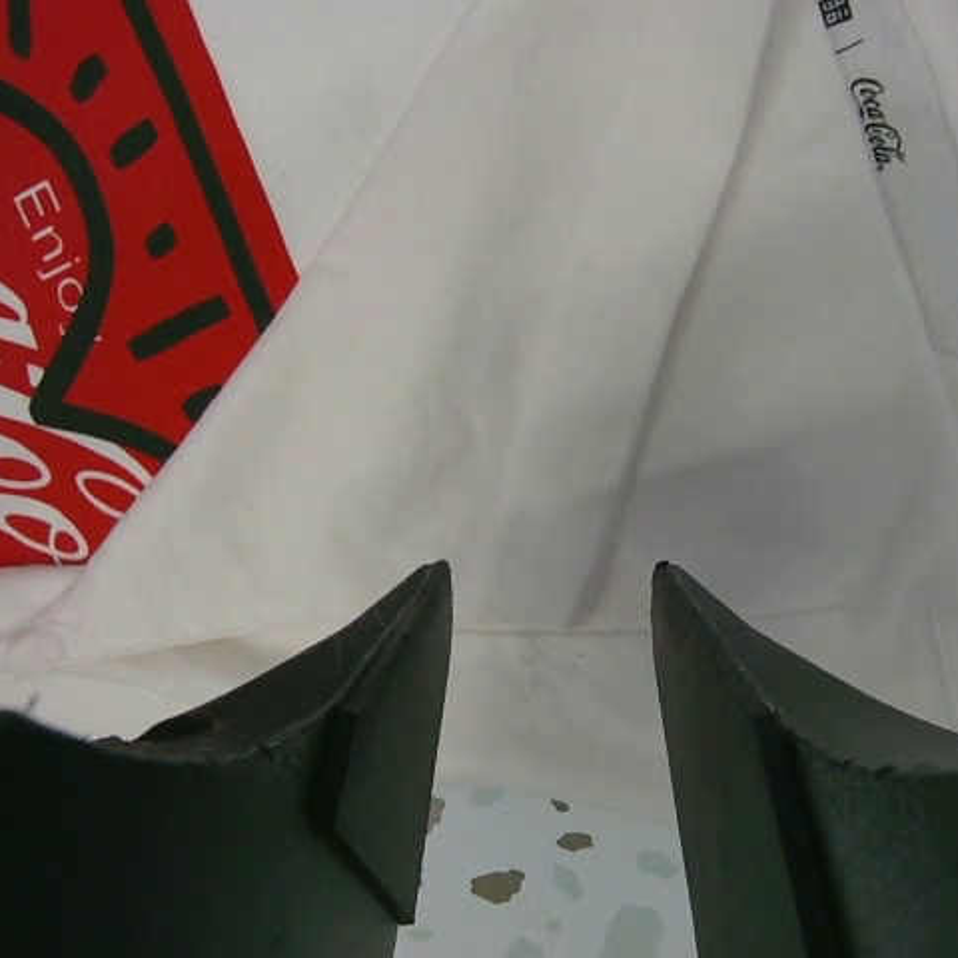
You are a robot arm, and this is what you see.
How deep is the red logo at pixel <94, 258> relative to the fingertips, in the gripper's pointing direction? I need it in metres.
roughly 0.092 metres
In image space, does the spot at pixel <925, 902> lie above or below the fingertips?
below
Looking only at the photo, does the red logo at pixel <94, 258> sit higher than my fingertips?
yes
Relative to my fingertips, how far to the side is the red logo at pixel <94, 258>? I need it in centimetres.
left 11.8 centimetres
